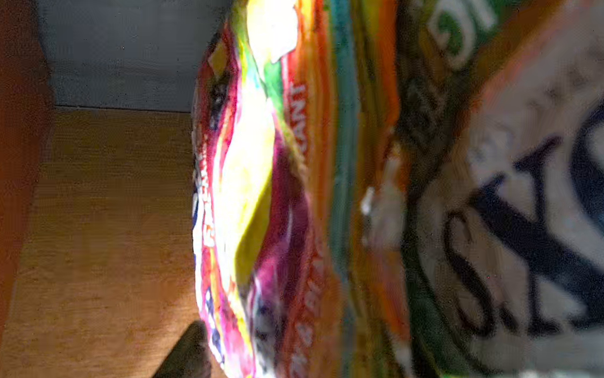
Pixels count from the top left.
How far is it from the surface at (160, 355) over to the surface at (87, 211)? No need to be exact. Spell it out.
Ten centimetres
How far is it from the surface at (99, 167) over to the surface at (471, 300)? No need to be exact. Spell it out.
Twenty-six centimetres
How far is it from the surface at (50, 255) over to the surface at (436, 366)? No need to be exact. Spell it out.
Twenty-three centimetres
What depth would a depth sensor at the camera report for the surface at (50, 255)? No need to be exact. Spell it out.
Twenty-two centimetres
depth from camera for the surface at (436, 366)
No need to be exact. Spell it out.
Eight centimetres
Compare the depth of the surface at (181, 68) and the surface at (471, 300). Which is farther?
The surface at (181, 68)
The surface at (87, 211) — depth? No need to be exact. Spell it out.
Twenty-four centimetres
